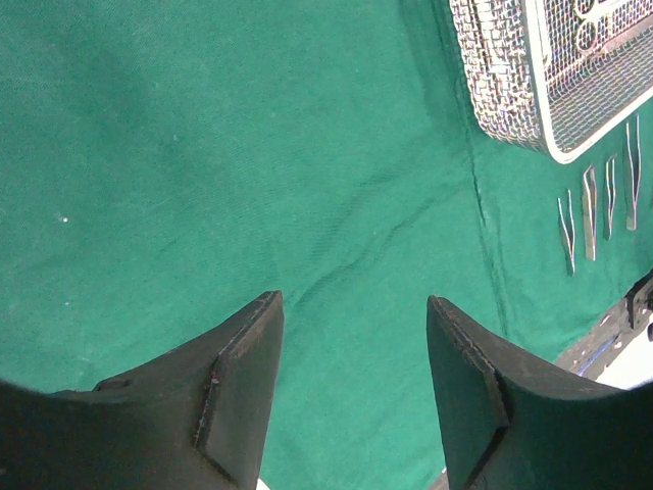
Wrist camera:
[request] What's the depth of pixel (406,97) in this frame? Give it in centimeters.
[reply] ~28.2 centimeters.
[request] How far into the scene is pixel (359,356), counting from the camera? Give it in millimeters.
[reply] ~334 millimeters.
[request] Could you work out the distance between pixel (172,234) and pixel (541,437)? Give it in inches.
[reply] ~8.6 inches.
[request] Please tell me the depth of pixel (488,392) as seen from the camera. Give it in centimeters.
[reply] ~7.4 centimeters.
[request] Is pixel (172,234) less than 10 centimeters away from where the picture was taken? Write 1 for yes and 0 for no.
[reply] 0
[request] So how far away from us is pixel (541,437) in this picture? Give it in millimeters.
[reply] ~52 millimeters.
